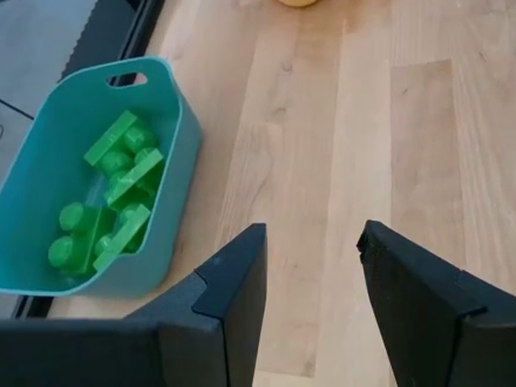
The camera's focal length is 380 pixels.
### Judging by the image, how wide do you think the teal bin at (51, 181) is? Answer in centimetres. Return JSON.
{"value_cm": 15.1}

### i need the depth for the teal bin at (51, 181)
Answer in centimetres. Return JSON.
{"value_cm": 34.6}

